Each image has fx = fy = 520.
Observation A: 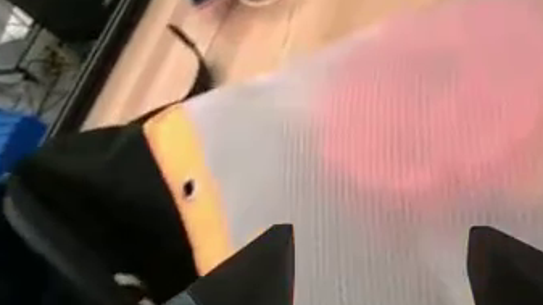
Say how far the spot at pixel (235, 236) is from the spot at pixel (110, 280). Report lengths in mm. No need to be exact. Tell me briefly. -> It's about 67 mm.
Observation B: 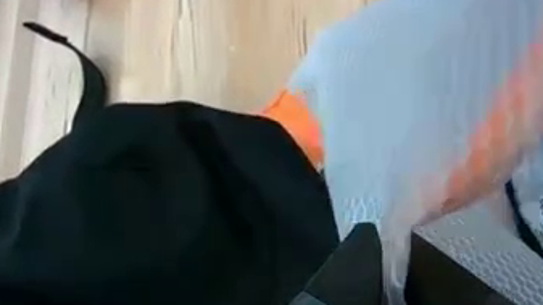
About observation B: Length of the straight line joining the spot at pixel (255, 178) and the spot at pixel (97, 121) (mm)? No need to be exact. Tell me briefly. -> It's about 79 mm.
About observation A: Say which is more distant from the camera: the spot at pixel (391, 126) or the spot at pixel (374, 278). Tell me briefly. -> The farther one is the spot at pixel (391, 126).
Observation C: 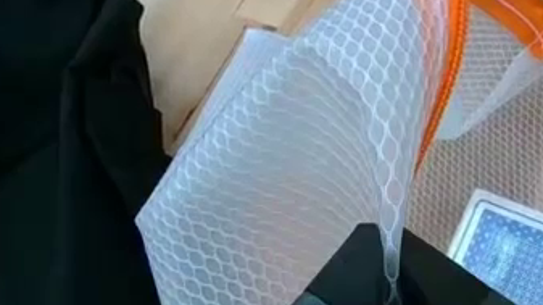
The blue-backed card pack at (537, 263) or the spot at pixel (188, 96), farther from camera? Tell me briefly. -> That would be the spot at pixel (188, 96).
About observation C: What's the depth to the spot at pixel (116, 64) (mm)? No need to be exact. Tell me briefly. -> It's roughly 269 mm from the lens.
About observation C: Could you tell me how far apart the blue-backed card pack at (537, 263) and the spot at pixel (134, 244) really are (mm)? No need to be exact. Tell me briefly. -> Roughly 177 mm.
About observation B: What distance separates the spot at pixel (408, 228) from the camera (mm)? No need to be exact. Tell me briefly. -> It's roughly 98 mm from the lens.
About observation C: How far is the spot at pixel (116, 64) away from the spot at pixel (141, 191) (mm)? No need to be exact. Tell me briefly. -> Roughly 73 mm.
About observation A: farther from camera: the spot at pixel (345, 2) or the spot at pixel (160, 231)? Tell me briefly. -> Looks like the spot at pixel (345, 2).
